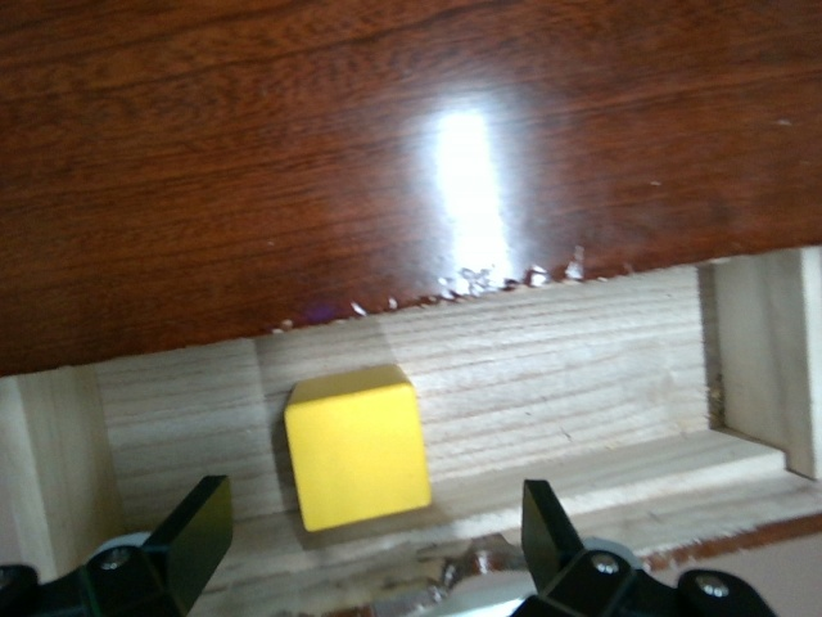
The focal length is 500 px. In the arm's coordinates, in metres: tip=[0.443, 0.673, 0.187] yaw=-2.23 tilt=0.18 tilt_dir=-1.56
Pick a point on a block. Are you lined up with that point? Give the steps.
Block: at (352, 423)
Spot straight below the gripper: (376, 469)
Gap right in the picture ~ -0.009 m
Gap up in the picture ~ 0.018 m
Picture right, in the arm's axes = (cos(yaw), sin(yaw)) = (cos(-2.23), sin(-2.23)) = (-0.612, -0.790)
Picture up, in the arm's axes = (-sin(yaw), cos(yaw)) = (0.790, -0.612)
Move = gap right * picture right + gap up * picture up = -0.009 * (-0.612, -0.790) + 0.018 * (0.790, -0.612) = (0.020, -0.004) m
Goal = tip + move = (0.443, 0.673) + (0.020, -0.004) = (0.463, 0.669) m
Distance to move = sqrt(0.020**2 + (-0.004)**2) = 0.02040 m
Lined up (within 0.02 m)? 0.02040 >= 0.02, so no
